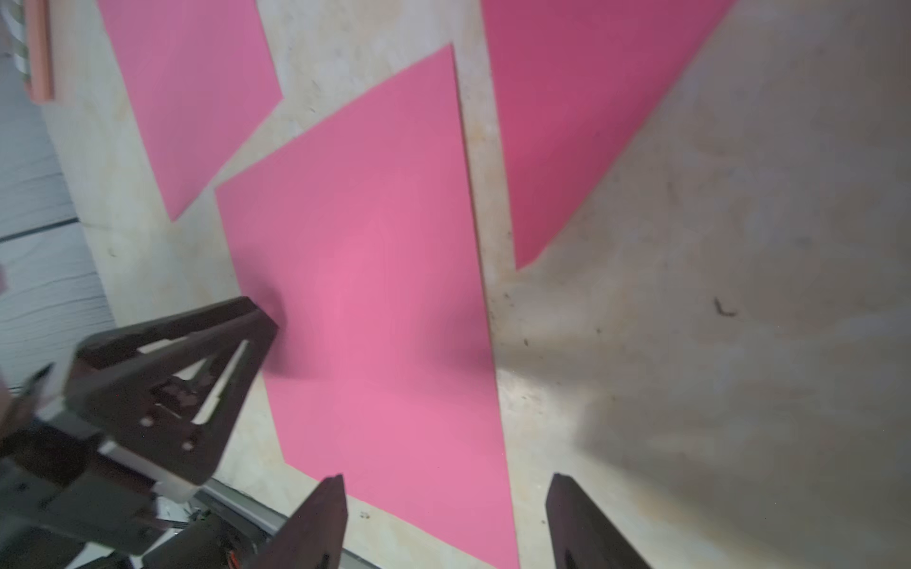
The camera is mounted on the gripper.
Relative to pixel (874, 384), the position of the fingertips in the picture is lower.
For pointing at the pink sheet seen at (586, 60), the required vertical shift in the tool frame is up.
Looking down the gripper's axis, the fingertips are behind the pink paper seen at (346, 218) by 3.1 inches.
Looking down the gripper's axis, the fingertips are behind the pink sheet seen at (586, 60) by 1.4 inches.
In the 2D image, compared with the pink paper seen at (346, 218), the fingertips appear lower.
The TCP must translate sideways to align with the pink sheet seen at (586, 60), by 1.3 inches right.
